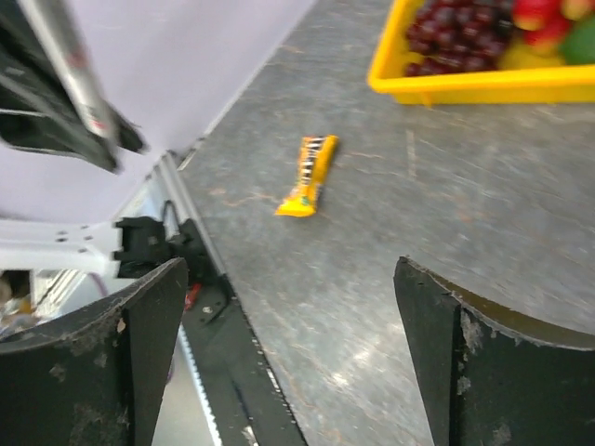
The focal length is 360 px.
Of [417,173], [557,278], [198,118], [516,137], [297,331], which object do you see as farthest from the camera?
[198,118]

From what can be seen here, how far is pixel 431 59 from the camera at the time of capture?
16.86 inches

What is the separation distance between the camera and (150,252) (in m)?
0.488

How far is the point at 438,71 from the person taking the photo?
1.343 ft

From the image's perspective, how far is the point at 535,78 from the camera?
319mm

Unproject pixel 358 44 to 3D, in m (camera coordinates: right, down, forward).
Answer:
(0.095, -0.272, 0.548)

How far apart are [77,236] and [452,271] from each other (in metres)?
0.471

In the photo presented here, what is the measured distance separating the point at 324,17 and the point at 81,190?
0.592 m

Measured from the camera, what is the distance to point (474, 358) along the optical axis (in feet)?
0.266

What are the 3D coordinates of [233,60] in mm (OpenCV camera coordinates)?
(-124, -326, 725)

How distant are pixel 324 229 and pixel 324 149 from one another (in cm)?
10.8

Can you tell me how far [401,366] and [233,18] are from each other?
0.646 meters

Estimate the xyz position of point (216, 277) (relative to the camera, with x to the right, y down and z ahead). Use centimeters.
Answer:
(-12.5, 8.5, 57.1)

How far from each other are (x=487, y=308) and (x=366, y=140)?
42.1 centimetres

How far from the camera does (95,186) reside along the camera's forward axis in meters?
0.766

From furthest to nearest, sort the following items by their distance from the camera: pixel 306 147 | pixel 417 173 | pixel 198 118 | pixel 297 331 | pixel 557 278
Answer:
pixel 198 118 > pixel 306 147 > pixel 297 331 > pixel 417 173 > pixel 557 278

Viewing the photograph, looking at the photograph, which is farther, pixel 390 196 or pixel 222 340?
pixel 222 340

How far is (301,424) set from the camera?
0.421 m

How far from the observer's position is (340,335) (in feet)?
1.396

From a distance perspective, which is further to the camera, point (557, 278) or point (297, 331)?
point (297, 331)

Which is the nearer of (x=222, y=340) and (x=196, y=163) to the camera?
(x=222, y=340)

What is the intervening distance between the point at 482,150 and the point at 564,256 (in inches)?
5.30

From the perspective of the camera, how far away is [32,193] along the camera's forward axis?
71.2 cm
